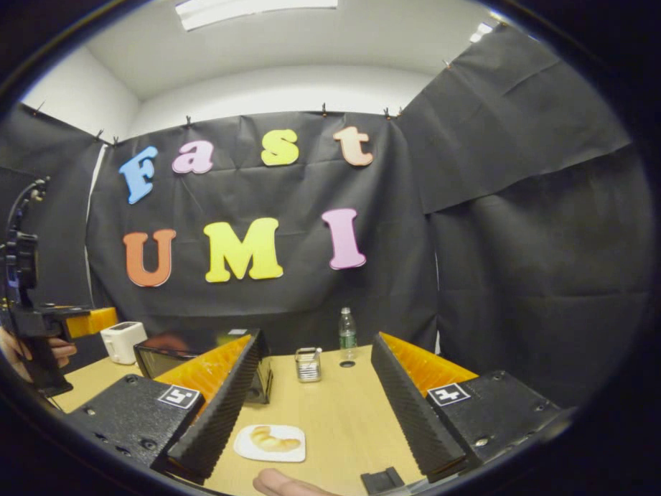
Prompt: Any idea how far the plastic bottle at (345, 329) is from the oven at (166, 358)?
A. 102.4 centimetres
B. 58.4 centimetres
C. 33.3 centimetres
Response: B

Prompt: Can you see whether the oven at (166, 358) or the spot at pixel (328, 105) is farther from the camera?
A. the spot at pixel (328, 105)
B. the oven at (166, 358)
Response: A

Prompt: Check which of the plastic bottle at (345, 329) and the spot at pixel (164, 354) is farther from the camera.
A. the spot at pixel (164, 354)
B. the plastic bottle at (345, 329)
Response: B

